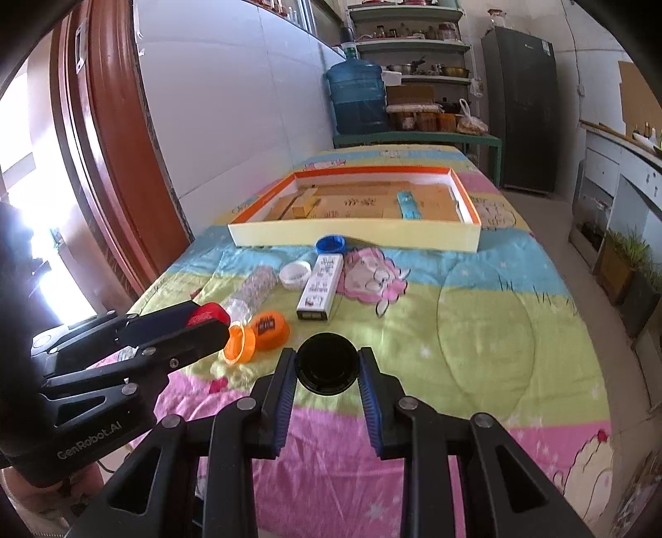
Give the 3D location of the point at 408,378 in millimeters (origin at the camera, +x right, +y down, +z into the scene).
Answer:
(51, 56, 148)

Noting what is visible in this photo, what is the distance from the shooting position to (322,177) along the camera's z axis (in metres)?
0.452

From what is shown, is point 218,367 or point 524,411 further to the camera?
point 218,367

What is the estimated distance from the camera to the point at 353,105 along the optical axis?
967mm

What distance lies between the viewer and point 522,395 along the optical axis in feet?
0.381

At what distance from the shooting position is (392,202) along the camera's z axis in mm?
337

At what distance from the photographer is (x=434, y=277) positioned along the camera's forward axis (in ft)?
0.704

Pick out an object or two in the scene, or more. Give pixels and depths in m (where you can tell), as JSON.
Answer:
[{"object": "white carton", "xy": [320, 288], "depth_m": 0.214}, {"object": "black cap", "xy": [327, 364], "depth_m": 0.115}, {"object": "clear bottle", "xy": [253, 292]}]

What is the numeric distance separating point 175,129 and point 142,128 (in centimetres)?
6.8

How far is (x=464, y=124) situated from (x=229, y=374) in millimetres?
1294

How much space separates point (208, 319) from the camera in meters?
0.130

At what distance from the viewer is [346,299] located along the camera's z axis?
21.3cm

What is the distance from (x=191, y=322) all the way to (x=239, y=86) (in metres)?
0.555

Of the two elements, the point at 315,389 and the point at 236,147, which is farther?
the point at 236,147

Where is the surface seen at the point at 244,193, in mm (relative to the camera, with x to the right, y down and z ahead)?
(-179, -206, 496)

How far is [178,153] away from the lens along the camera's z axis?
12.34 inches

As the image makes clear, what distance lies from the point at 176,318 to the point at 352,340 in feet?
0.398

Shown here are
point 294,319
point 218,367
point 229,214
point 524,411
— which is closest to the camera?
point 524,411
